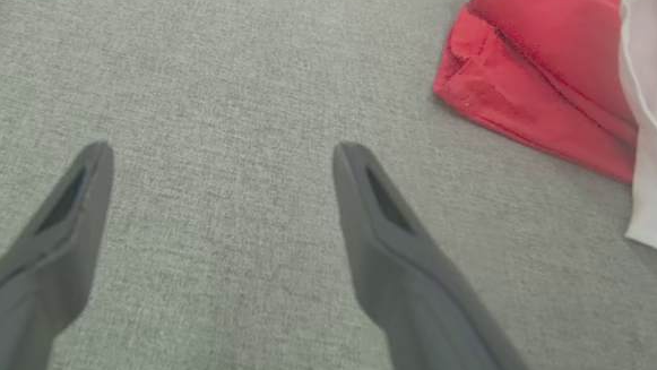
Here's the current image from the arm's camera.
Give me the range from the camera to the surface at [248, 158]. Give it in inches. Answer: roughly 8 in
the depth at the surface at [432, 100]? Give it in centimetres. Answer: roughly 28 cm
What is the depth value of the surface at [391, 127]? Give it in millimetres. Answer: roughly 251 mm
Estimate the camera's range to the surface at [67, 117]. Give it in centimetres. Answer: roughly 19 cm
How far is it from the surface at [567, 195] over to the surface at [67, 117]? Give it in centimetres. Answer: roughly 22 cm
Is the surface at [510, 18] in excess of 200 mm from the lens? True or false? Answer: true
